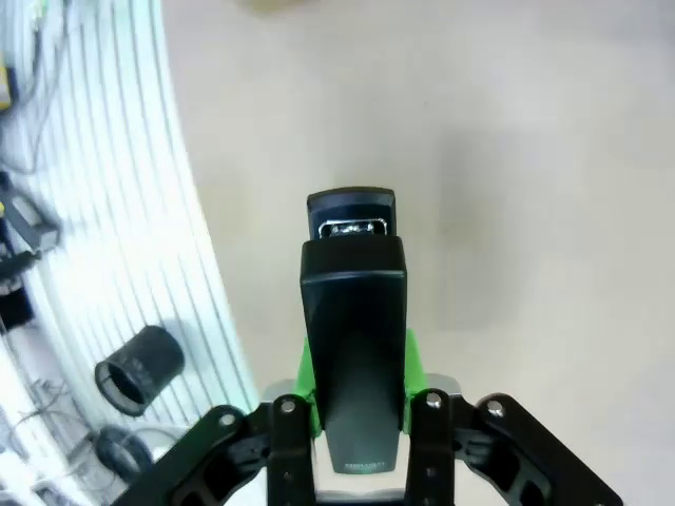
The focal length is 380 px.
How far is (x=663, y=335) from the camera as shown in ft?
0.701

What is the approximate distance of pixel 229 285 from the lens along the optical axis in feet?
0.862

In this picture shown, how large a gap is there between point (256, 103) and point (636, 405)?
14.60 inches

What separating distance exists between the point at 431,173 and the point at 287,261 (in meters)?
0.107

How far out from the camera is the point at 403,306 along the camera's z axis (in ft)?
0.330

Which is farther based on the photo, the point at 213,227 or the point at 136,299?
the point at 136,299

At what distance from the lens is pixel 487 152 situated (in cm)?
20.5

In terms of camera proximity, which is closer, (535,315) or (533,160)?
(533,160)

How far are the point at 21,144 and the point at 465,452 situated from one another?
657 mm

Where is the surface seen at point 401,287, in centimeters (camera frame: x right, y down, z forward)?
(1.6, 0.7, 9.8)

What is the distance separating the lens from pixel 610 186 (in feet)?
0.636

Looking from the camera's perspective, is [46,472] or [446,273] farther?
[46,472]

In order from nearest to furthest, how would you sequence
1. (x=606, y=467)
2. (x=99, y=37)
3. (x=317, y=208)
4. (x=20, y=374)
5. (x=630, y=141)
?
(x=317, y=208) → (x=630, y=141) → (x=606, y=467) → (x=99, y=37) → (x=20, y=374)

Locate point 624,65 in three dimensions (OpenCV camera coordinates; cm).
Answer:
(17.8, -12.0, 16.7)

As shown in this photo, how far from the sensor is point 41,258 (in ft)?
1.560

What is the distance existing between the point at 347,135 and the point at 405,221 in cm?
6.2

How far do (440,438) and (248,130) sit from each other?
0.205 m

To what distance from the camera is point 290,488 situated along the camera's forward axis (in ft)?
0.254

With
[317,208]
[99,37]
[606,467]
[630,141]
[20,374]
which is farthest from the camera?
[20,374]

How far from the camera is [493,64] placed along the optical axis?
0.188m

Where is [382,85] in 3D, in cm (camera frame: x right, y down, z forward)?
(2.6, -10.0, 20.4)

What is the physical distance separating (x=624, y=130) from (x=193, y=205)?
1.323 ft

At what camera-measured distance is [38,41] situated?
0.342 metres
